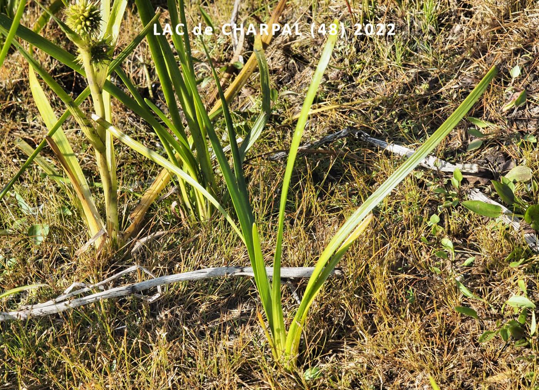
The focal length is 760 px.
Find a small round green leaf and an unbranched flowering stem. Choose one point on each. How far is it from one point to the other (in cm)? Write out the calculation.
Small round green leaf: pixel (483, 208), depth ≈ 72.8 cm
Unbranched flowering stem: pixel (102, 154), depth ≈ 72.8 cm
Difference across the image ≈ 37.2 cm
Depth difference = 72.8 − 72.8 = 0.0 cm
Total distance = √(difference across the image² + depth difference²) = √(37.2² + 0.0²) = 37.2 cm
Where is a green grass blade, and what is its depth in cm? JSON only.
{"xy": [288, 178], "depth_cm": 61.4}
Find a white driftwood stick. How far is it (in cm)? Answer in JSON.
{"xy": [425, 161], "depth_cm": 82.3}
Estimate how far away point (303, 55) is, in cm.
95.6
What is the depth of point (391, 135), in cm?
87.0
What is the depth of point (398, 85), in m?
0.901
